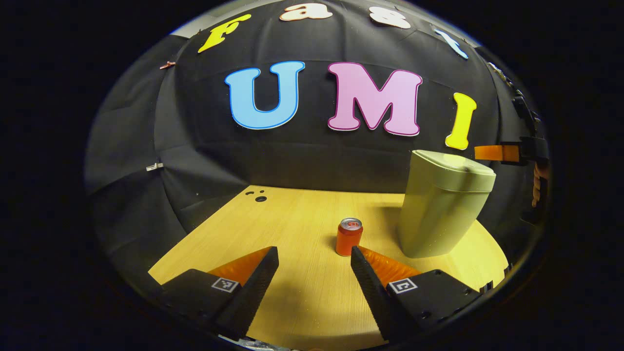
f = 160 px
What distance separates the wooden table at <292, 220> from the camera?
0.525 m
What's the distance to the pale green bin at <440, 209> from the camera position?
0.232 m
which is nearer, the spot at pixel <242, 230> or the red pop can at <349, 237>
the red pop can at <349, 237>
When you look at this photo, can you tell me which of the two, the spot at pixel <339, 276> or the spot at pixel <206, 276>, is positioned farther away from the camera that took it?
the spot at pixel <339, 276>
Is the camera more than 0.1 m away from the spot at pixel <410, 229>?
yes
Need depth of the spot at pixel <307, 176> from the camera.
0.691 m
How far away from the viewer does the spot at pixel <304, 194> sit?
0.706 m
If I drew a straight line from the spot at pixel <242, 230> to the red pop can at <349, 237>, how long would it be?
0.342 m
